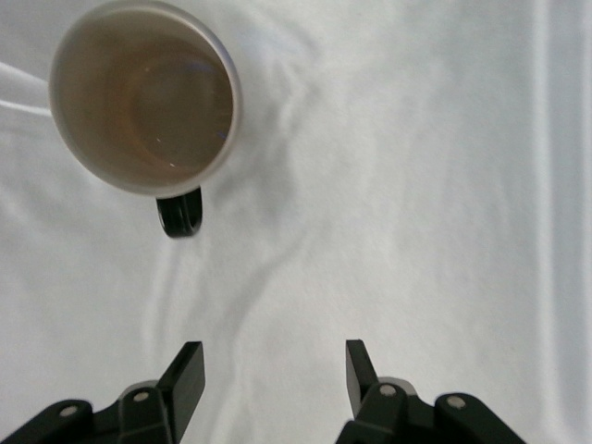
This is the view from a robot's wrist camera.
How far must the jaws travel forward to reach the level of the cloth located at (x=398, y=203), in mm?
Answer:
approximately 134 mm
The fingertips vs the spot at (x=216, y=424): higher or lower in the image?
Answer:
higher
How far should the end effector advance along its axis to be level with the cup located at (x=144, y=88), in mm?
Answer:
approximately 100 mm
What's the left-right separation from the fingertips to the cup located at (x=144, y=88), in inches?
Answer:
left 3.7 in
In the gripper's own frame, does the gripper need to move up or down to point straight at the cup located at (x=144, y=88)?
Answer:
up
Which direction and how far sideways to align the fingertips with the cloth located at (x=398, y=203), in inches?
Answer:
right 3.7 in
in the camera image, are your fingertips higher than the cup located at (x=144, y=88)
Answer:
no
